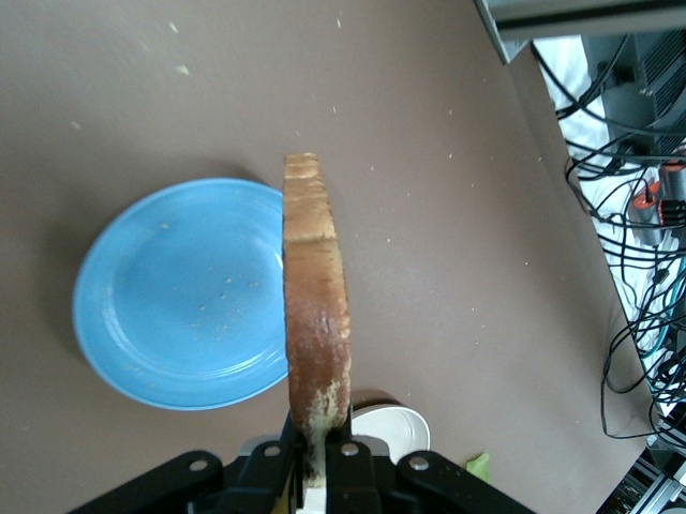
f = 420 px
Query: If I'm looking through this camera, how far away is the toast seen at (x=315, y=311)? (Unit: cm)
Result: 11.4
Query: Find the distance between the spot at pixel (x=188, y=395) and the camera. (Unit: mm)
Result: 354
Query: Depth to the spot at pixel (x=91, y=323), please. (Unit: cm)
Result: 29.6
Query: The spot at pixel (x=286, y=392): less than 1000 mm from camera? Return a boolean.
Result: True
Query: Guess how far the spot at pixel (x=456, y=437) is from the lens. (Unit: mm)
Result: 622
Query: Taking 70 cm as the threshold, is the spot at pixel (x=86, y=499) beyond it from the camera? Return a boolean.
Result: False
